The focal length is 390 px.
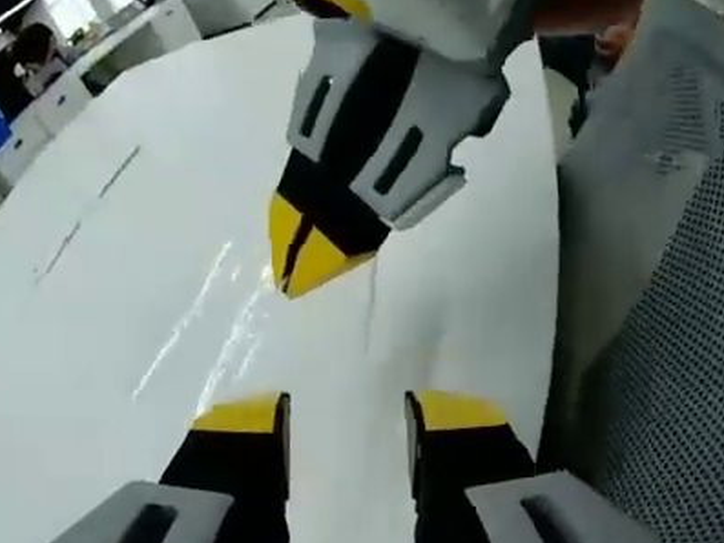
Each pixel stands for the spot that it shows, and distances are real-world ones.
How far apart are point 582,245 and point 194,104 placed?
1.949 feet

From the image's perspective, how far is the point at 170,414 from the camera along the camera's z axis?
0.802ft

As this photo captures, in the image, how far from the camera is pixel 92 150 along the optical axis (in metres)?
0.615

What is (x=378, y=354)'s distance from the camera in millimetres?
236

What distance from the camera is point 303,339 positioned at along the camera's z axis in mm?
256

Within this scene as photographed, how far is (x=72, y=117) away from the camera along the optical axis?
1754 millimetres

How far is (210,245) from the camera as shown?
335 mm

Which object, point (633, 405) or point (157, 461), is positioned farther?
point (157, 461)

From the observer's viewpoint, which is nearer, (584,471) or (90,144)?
(584,471)

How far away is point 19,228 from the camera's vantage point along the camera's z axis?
1.767 feet

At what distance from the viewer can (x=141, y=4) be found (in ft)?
10.505

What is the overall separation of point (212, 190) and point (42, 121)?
2.229 meters

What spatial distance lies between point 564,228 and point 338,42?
0.211 m

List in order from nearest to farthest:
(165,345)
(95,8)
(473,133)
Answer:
(473,133) < (165,345) < (95,8)

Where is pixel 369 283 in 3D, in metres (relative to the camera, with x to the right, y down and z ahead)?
(0.005, 0.008, 0.268)

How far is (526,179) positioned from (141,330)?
0.346 metres

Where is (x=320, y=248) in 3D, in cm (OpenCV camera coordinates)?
(-1.8, -1.0, 16.2)
